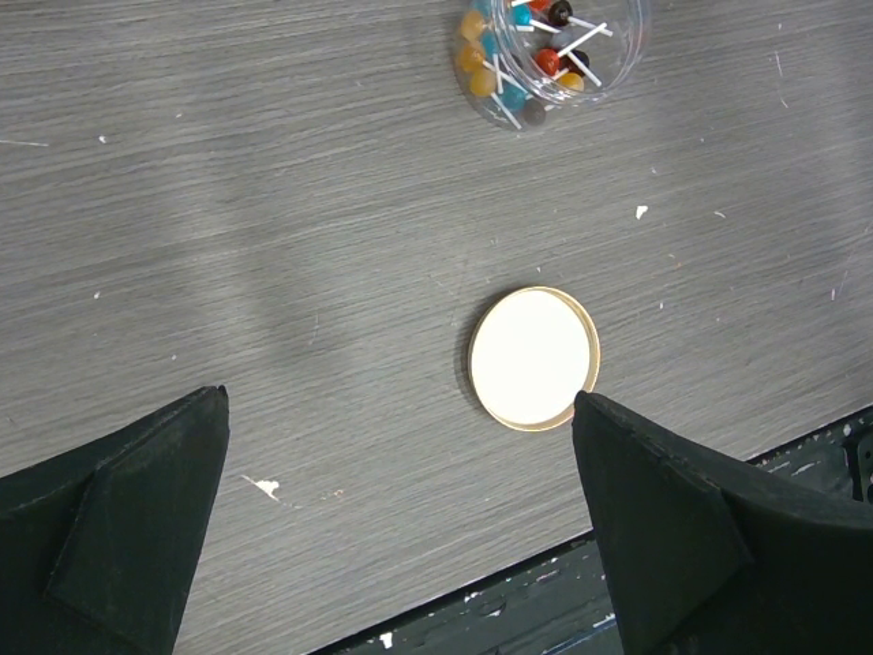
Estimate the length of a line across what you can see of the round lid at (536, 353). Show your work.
True span ≈ 8.5 cm
Edge pixels: (492, 413), (576, 301)
Span in pixels = √((576 - 492)² + (413 - 301)²) = 140 px
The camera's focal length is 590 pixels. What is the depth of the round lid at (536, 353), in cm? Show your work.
Depth = focal length × true span / span in pixels = 590 × 8.5 / 140 = 35.8 cm
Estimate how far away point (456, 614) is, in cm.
35.2
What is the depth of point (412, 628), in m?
0.343
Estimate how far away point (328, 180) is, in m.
0.309
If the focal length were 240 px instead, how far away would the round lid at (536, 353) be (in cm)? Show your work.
Depth = focal length × true span / span in pixels = 240 × 8.5 / 140 = 14.6 cm
